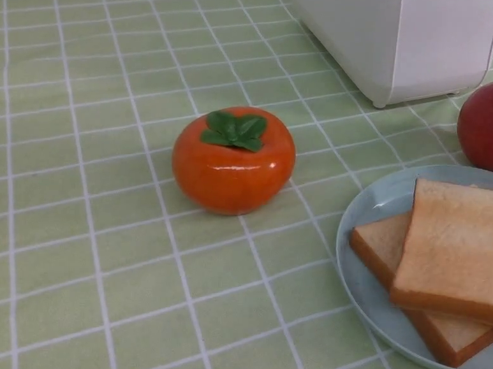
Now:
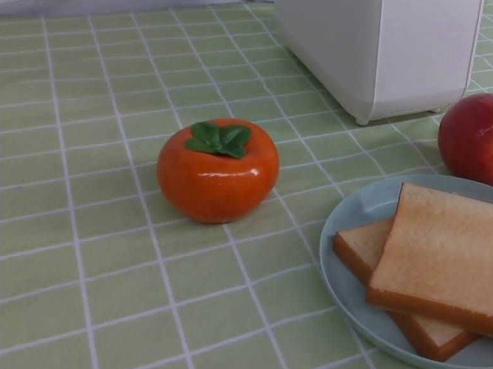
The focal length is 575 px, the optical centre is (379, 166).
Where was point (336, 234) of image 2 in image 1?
[352, 230]
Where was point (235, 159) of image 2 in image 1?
[250, 152]
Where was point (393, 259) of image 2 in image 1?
[410, 259]
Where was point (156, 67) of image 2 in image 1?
[169, 43]
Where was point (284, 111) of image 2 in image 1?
[299, 92]
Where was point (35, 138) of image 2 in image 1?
[48, 121]
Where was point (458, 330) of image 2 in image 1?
[480, 331]
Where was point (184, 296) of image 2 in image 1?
[200, 292]
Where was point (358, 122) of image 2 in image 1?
[375, 105]
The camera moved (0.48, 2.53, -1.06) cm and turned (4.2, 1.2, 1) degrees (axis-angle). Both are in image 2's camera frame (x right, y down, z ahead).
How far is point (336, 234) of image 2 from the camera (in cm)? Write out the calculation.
Match in image 1: (352, 230)
Lens distortion: small
Without the rotation = (352, 230) rotated by (-4.2, -1.2, -1) degrees = (341, 274)
Shift in y = 274 - 234 = 40 px
Pixels from centre = 274 - 166 = 108 px
Depth = (focal length * move down - pixels from centre * move ahead) / shift = (575 * 2.53 - 108 * (-1.06)) / 40 = (1454.75 - (-114.48)) / 40 = 1569.23 / 40 = 39.2 cm
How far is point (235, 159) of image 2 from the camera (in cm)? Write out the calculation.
Match in image 1: (250, 152)
Lens distortion: small
Without the rotation = (250, 152) rotated by (-4.2, -1.2, -1) degrees = (237, 197)
Shift in y = 197 - 159 = 38 px
Pixels from centre = 197 - 166 = 31 px
Depth = (focal length * move down - pixels from centre * move ahead) / shift = (575 * 2.53 - 31 * (-1.06)) / 38 = (1454.75 - (-32.86)) / 38 = 1487.61 / 38 = 39.1 cm
